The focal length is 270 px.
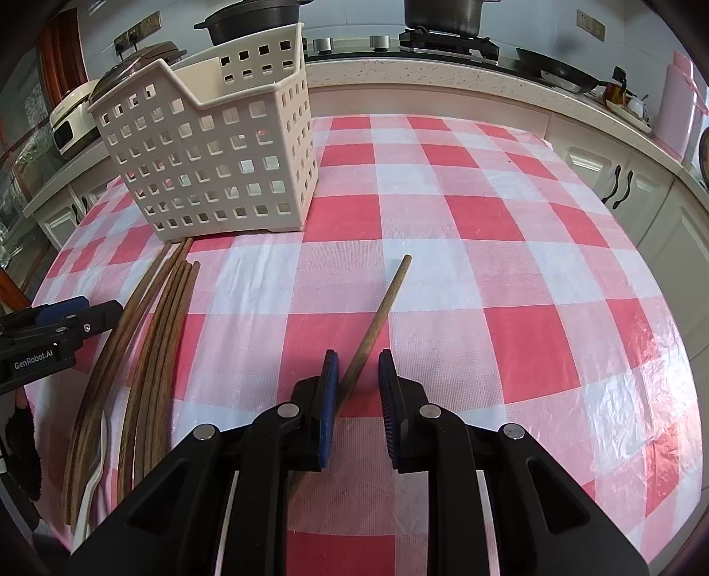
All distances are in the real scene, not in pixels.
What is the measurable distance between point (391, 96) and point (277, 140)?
0.308 meters

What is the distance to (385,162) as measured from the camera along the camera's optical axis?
0.832 ft

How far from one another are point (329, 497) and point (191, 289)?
15.4 centimetres

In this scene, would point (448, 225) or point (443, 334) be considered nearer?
point (443, 334)

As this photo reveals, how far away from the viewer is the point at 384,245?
0.592ft

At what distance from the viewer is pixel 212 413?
118 mm

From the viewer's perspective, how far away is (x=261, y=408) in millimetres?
120

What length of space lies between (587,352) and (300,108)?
0.247 meters

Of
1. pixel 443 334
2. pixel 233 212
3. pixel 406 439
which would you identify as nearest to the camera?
pixel 406 439

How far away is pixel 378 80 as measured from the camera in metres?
0.305

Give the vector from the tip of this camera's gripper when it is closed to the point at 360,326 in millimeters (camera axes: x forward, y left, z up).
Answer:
(16, -1, 19)

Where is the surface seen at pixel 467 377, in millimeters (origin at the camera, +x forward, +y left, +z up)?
(124, -55, -42)

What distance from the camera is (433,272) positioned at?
0.540 feet

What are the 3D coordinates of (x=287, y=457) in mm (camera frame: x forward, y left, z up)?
(61, 18, -43)

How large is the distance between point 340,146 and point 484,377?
0.916ft

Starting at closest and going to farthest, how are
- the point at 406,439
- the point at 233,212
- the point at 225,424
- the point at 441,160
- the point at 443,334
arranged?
the point at 406,439 → the point at 225,424 → the point at 443,334 → the point at 233,212 → the point at 441,160

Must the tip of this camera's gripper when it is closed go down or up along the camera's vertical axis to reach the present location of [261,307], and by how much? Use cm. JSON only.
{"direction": "up", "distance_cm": 2.8}

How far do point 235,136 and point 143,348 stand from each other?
0.470ft

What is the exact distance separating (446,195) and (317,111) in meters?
0.283

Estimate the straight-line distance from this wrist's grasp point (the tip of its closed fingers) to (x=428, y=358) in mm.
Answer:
35

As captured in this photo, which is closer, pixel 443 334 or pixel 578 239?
pixel 443 334

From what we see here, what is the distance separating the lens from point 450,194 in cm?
21.6

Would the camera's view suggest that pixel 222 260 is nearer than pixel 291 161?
No

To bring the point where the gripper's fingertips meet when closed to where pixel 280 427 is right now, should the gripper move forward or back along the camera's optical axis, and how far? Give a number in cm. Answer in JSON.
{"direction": "back", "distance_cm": 6.2}

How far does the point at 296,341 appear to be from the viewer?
0.464 feet

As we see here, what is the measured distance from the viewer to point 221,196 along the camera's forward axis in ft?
0.538

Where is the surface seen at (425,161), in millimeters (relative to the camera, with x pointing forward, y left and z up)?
(254, -72, 137)
